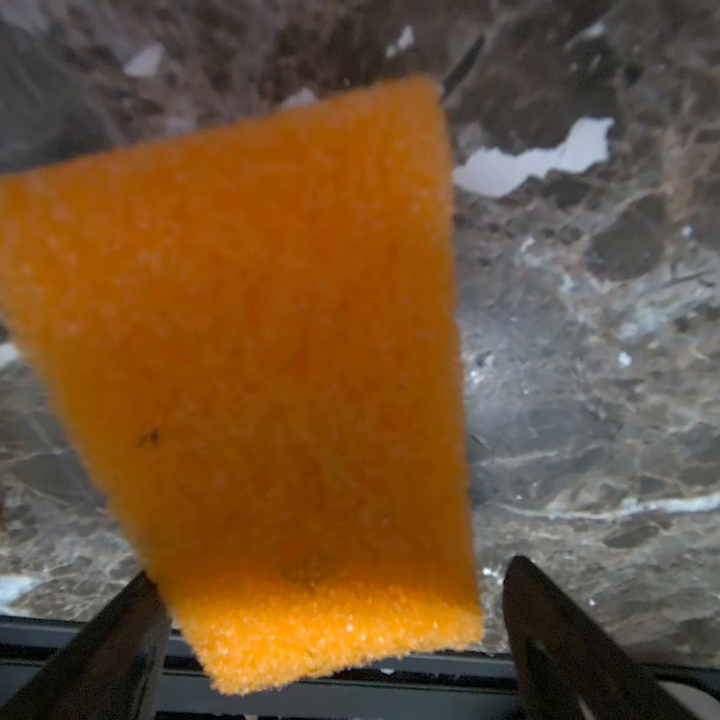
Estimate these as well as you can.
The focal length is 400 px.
Operator: Should the hand be moved left or right to match up with the orange foam sponge seen at (220, 276)?
Robot: left
Operator: To have my jaws aim straight at the orange foam sponge seen at (220, 276), which way in my camera view: up or down?
Robot: up
